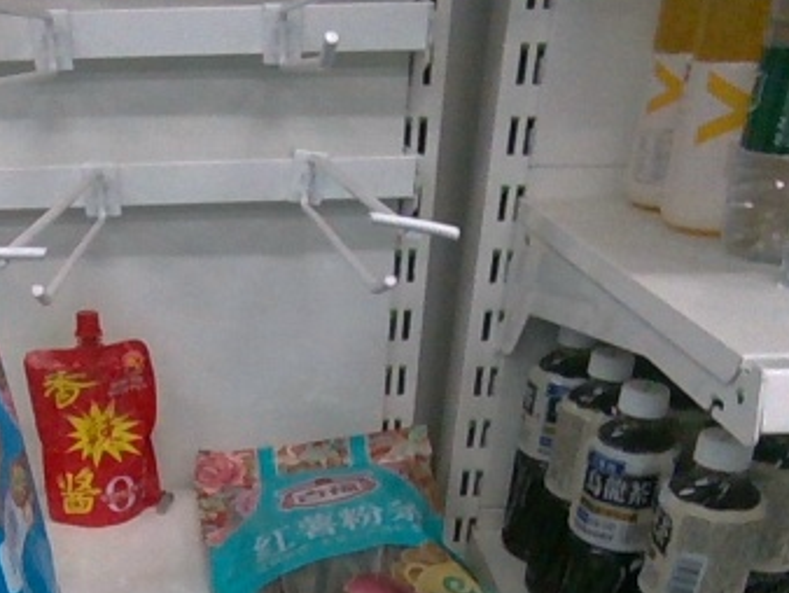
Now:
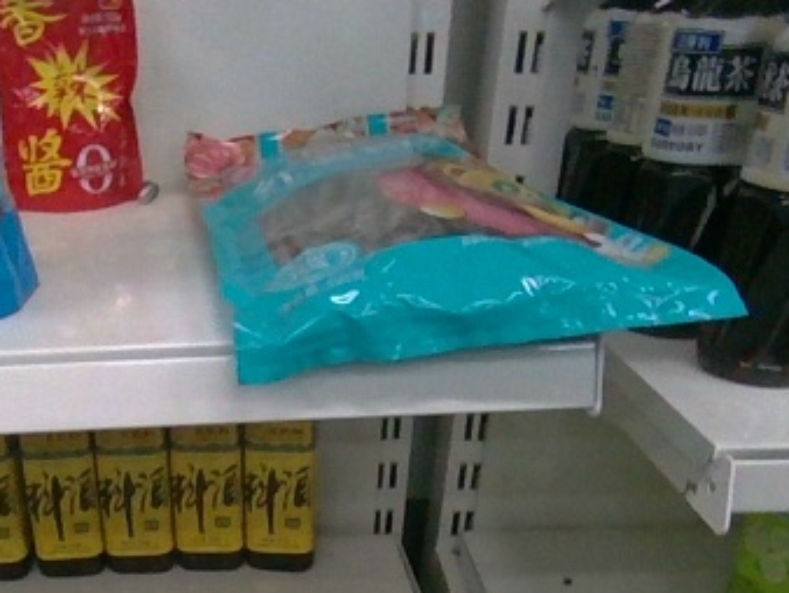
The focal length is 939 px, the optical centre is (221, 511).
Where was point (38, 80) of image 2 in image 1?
[74, 431]
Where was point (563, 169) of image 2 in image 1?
[514, 477]
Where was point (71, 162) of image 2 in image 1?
[101, 491]
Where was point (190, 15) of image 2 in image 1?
[200, 361]
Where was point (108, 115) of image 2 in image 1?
[131, 452]
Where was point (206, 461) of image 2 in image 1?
out of view
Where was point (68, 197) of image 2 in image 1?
[99, 515]
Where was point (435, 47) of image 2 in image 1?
[406, 376]
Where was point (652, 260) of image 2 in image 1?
out of view
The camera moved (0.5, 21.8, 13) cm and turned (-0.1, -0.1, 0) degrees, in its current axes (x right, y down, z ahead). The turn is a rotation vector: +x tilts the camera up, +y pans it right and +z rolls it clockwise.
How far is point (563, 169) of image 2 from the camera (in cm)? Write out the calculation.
In image 1: (514, 477)
Lens distortion: small
With the camera's turn undone = (514, 477) rotated by (0.1, 0.1, 0) degrees = (516, 475)
Shift in y = 475 - 169 = 306 px
Pixels from centre = 475 - 511 = -36 px
Depth = (focal length * move down - pixels from centre * move ahead) / shift = (939 * 21.8 - (-36) * 13) / 306 = (20470.2 - (-468)) / 306 = 20938.2 / 306 = 68.4 cm
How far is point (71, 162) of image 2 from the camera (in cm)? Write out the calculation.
In image 1: (101, 491)
Lens distortion: small
With the camera's turn undone = (101, 491) rotated by (0.1, 0.1, 0) degrees = (103, 489)
Shift in y = 489 - 162 = 327 px
Pixels from centre = 489 - 511 = -22 px
Depth = (focal length * move down - pixels from centre * move ahead) / shift = (939 * 21.8 - (-22) * 13) / 327 = (20470.2 - (-286)) / 327 = 20756.2 / 327 = 63.5 cm
